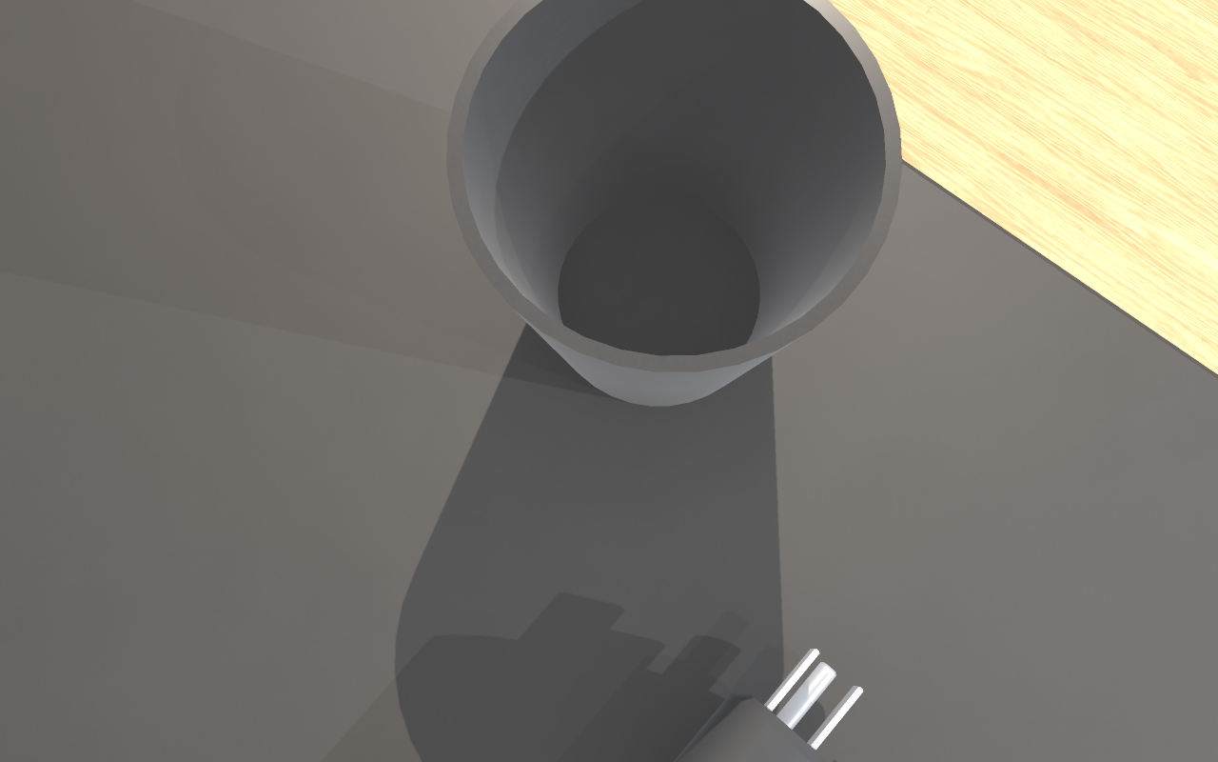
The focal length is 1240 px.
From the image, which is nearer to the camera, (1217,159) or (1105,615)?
(1105,615)

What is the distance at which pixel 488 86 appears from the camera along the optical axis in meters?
0.235

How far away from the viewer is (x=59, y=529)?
0.313m

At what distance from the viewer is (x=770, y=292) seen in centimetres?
30.8

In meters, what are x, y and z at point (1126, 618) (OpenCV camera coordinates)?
(0.128, 0.059, 0.306)

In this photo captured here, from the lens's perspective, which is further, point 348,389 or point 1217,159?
point 1217,159

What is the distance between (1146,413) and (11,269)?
0.978ft

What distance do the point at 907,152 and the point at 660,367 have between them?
93.5 cm

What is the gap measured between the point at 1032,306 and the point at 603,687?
0.484ft

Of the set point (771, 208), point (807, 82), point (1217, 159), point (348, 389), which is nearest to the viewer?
point (807, 82)

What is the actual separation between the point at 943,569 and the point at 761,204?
0.101 metres

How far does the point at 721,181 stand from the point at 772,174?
2.3cm

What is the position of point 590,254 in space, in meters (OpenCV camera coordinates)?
(-0.005, -0.033, 0.322)

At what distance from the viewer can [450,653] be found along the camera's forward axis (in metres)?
0.306

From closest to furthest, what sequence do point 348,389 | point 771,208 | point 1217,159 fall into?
point 771,208, point 348,389, point 1217,159

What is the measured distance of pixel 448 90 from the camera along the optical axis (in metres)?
0.336

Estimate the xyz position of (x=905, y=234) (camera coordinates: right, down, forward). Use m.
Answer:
(0.078, -0.039, 0.326)

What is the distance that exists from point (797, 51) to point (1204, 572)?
170mm

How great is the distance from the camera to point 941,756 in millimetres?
300

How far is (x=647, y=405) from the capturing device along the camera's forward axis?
1.037 feet

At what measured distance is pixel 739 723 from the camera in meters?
0.272

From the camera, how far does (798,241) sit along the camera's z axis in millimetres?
283
